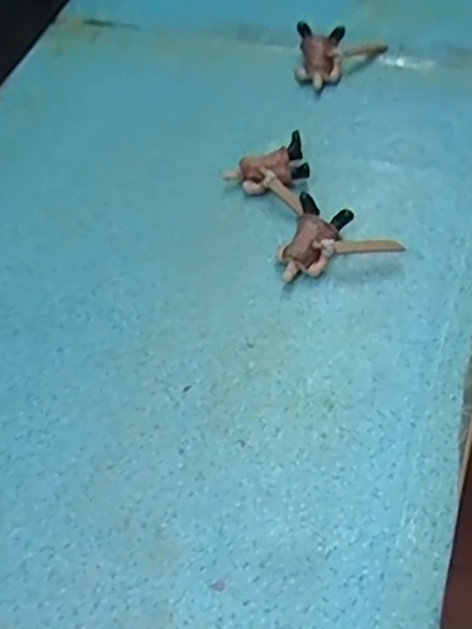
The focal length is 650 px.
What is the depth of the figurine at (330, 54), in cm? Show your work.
Edges: (300, 48), (387, 48)
Physical span ≈ 7.0 cm
Apparent span = 387 − 300 = 87 px
Depth = focal length × physical span ÷ apparent span = 650 × 7.0 ÷ 87 = 52.3 cm
